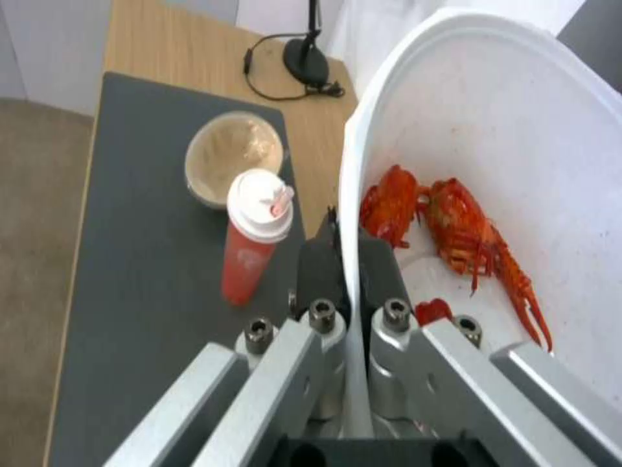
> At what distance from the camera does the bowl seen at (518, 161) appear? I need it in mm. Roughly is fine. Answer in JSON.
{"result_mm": 198}
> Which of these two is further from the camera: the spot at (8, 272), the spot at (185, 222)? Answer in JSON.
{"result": "spot at (8, 272)"}
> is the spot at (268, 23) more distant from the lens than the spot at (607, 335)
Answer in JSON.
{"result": true}
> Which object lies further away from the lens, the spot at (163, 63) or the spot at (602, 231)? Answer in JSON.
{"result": "spot at (163, 63)"}
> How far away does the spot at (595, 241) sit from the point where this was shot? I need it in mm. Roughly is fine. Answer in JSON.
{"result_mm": 190}
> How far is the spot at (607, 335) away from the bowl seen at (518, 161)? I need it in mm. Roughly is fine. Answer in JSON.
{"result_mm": 94}
